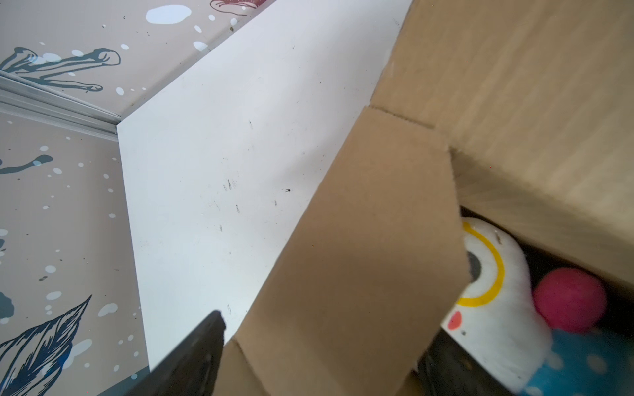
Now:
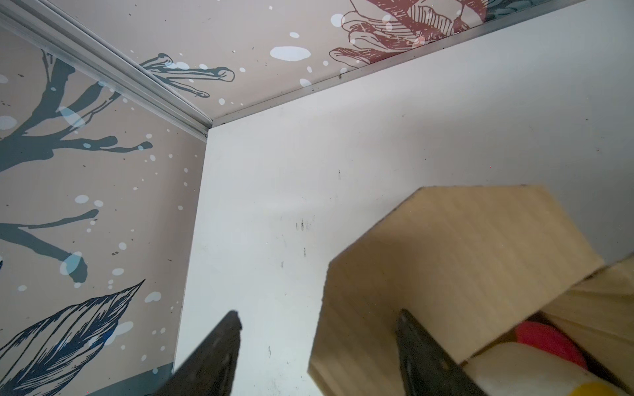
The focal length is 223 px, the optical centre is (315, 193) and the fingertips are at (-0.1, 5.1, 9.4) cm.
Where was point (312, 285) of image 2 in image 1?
[251, 235]
